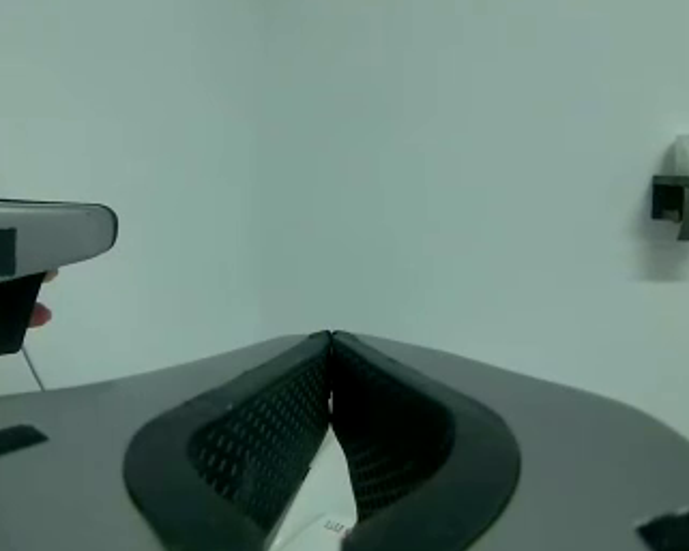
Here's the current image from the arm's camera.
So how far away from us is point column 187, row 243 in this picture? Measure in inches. 27.6 inches
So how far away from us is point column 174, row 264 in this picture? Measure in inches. 26.8 inches
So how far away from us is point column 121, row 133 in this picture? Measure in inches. 19.3 inches
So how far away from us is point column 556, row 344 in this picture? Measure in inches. 28.8 inches
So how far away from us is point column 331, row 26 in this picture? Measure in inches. 27.3 inches
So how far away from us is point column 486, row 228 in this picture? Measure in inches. 28.3 inches
